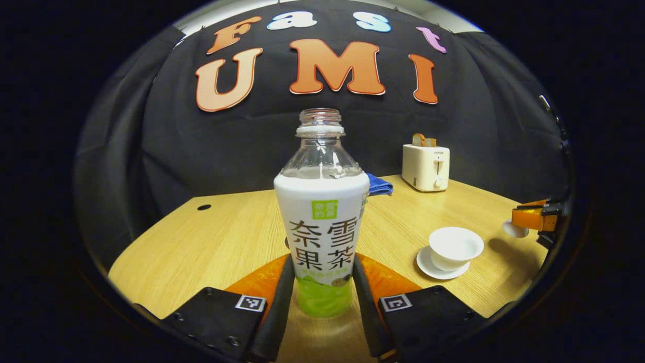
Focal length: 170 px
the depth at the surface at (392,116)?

52.8 centimetres

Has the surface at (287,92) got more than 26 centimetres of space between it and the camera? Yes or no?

yes

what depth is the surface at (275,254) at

24.0 centimetres

